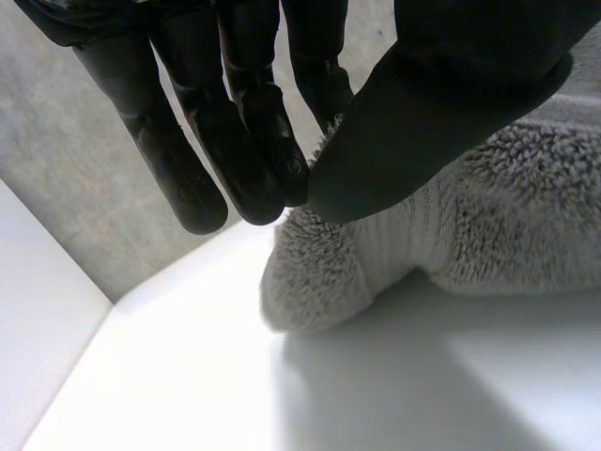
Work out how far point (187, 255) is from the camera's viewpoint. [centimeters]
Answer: roughly 67.5 cm
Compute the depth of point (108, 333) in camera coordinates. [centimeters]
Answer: roughly 52.9 cm
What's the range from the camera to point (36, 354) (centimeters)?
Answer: roughly 44.9 cm
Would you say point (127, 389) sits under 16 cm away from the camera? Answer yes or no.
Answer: no
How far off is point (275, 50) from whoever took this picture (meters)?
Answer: roughly 0.622 m
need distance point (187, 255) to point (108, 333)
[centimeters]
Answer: roughly 19.1 cm
